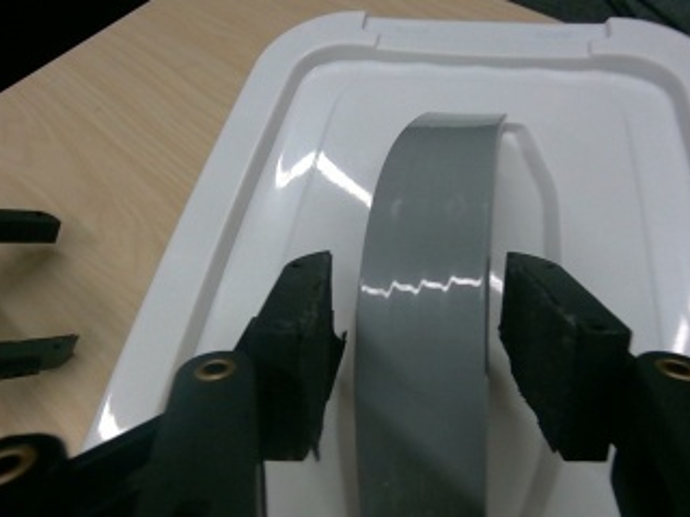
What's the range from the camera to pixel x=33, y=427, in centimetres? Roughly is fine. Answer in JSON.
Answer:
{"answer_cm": 26}
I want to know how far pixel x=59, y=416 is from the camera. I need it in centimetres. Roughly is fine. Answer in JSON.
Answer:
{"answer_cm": 26}
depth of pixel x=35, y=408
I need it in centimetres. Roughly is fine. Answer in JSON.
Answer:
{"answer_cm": 27}
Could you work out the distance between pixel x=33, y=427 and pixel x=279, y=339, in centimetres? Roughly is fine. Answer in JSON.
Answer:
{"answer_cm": 26}
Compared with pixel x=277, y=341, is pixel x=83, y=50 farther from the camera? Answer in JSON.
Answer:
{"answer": true}
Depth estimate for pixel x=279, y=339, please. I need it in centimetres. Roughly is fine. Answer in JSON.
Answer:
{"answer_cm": 8}
